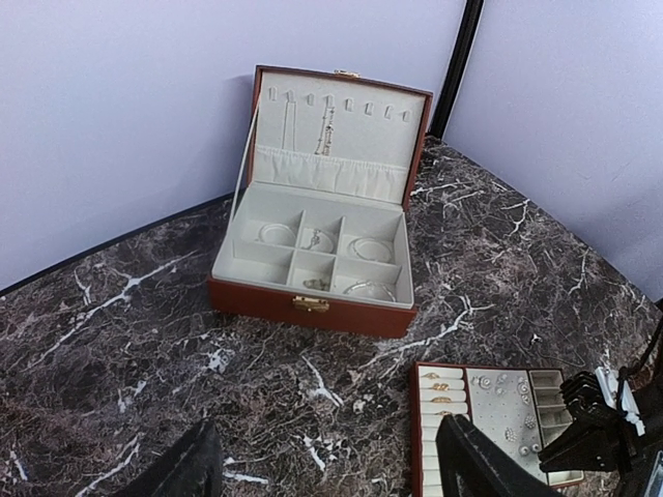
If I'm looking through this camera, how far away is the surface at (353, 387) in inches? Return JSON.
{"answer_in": 14.3}
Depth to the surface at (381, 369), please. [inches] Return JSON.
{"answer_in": 15.0}
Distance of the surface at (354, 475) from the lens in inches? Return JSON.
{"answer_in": 11.6}
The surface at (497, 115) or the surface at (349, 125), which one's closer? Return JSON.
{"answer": "surface at (349, 125)"}
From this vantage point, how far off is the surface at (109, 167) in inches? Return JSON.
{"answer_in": 16.3}
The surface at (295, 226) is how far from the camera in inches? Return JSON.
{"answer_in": 20.3}
